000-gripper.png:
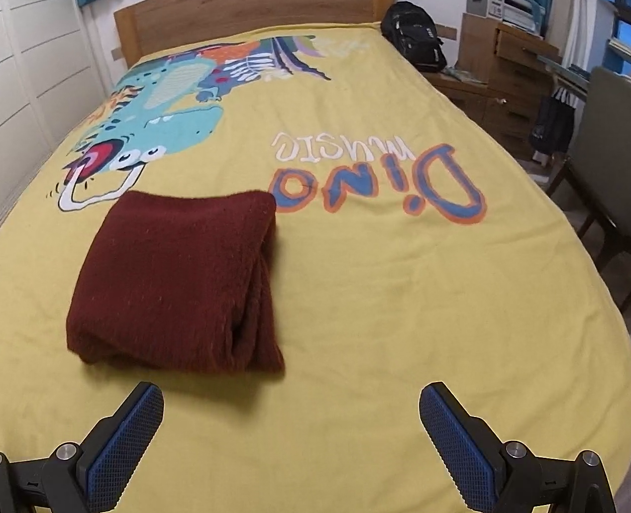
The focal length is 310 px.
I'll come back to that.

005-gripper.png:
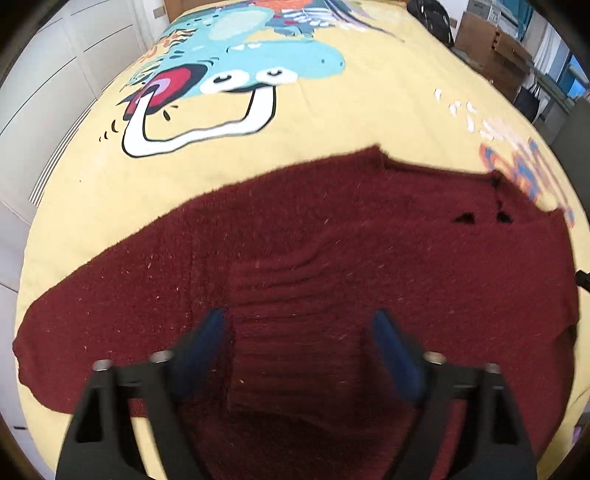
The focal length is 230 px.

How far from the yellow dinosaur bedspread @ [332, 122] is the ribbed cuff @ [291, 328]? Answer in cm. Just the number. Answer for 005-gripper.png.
22.0

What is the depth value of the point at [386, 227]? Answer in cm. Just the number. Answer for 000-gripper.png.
41.1

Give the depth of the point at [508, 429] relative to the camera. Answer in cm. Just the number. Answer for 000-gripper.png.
23.0

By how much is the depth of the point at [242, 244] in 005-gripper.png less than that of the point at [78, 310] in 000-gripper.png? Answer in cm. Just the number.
9.4

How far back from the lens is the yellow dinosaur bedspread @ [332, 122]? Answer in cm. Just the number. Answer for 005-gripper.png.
23.0

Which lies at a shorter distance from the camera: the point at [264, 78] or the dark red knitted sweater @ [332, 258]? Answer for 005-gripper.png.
dark red knitted sweater @ [332, 258]

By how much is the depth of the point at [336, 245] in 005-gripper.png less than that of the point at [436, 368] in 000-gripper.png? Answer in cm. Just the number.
12.2

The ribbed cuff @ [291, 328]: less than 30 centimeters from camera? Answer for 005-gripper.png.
Yes.

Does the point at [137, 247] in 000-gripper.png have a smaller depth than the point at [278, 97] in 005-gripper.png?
No.

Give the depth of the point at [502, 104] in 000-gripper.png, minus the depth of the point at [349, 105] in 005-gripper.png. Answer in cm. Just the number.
112.3

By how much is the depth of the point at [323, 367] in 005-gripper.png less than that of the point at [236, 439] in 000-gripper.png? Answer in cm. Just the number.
11.1

